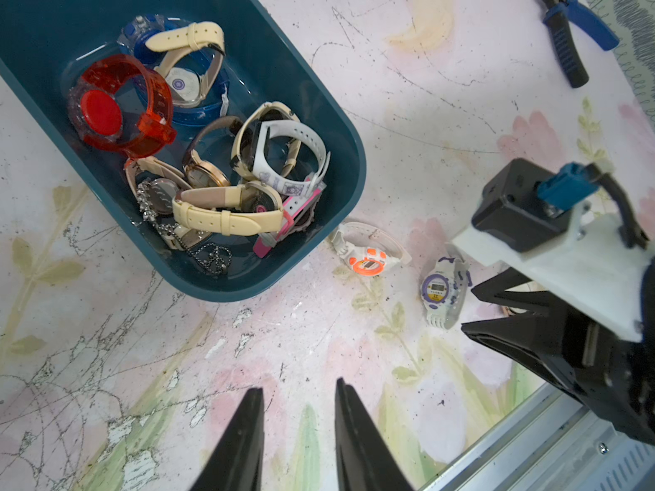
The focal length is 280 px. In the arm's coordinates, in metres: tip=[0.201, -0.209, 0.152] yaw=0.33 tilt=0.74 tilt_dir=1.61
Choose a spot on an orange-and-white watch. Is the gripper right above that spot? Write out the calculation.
Orange-and-white watch: pixel (368, 260)
Where the gripper would land: (257, 352)
Gap right in the picture: about 0.088 m
Gap up in the picture: about 0.069 m
Picture right, in the arm's axes = (cos(yaw), sin(yaw)) = (cos(0.33), sin(0.33)) = (0.946, 0.324)
Picture up, in the arm's axes = (-sin(yaw), cos(yaw)) = (-0.324, 0.946)
Move = gap right * picture right + gap up * picture up = 0.088 * (0.946, 0.324) + 0.069 * (-0.324, 0.946) = (0.061, 0.094) m
New position = tip + move = (0.201, -0.209) + (0.061, 0.094) = (0.262, -0.115) m
Distance to move = sqrt(0.061^2 + 0.094^2) = 0.112 m
Lined up (within 0.02 m)? 0.112 >= 0.02, so no
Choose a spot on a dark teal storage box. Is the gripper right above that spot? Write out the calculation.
Dark teal storage box: pixel (59, 28)
Where the gripper would land: (257, 352)
Gap right in the picture: about -0.154 m
Gap up in the picture: about 0.221 m
Picture right, in the arm's axes = (cos(yaw), sin(yaw)) = (cos(0.33), sin(0.33)) = (0.946, 0.324)
Picture up, in the arm's axes = (-sin(yaw), cos(yaw)) = (-0.324, 0.946)
Move = gap right * picture right + gap up * picture up = -0.154 * (0.946, 0.324) + 0.221 * (-0.324, 0.946) = (-0.217, 0.159) m
New position = tip + move = (0.201, -0.209) + (-0.217, 0.159) = (-0.016, -0.050) m
Distance to move = sqrt((-0.217)^2 + 0.159^2) = 0.269 m
Lined up (within 0.02 m)? 0.269 >= 0.02, so no
